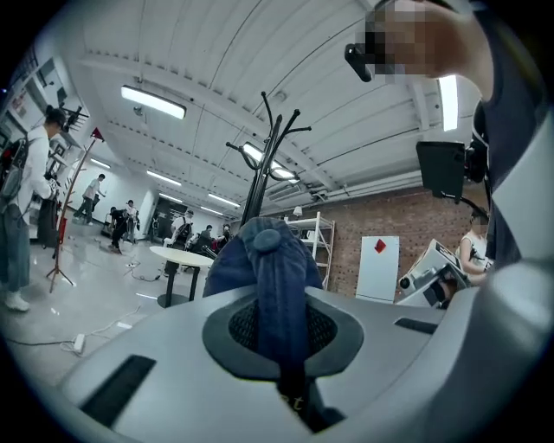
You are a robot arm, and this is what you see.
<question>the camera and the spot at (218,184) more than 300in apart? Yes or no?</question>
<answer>No.</answer>
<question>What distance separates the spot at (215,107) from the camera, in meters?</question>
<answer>1.343m.</answer>
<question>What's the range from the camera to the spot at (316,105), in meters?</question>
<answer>1.318m.</answer>
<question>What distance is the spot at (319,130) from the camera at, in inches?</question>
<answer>65.8in.</answer>
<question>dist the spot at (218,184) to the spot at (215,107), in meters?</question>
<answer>2.871m.</answer>
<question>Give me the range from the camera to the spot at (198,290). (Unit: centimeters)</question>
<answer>215.0cm.</answer>
